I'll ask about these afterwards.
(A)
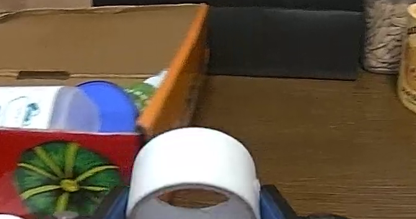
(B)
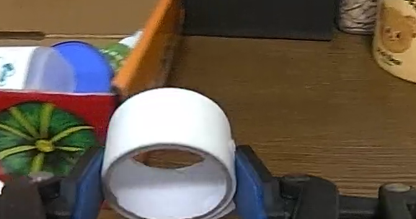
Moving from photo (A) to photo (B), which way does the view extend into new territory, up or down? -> down
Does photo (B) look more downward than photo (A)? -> yes
